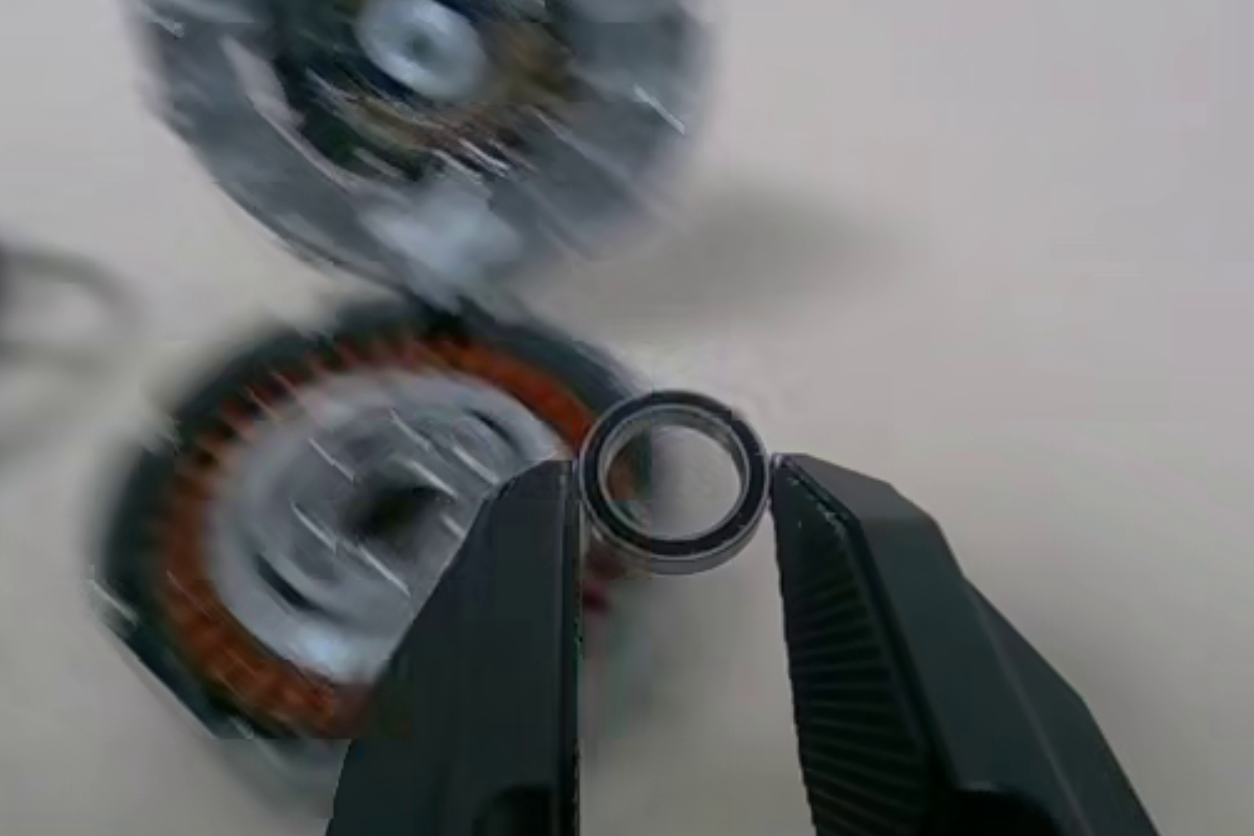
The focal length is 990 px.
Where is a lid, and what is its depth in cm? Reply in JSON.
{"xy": [414, 8], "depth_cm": 16.2}
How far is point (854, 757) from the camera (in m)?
0.072
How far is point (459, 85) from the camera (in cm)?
16.8
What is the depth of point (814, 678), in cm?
8.2
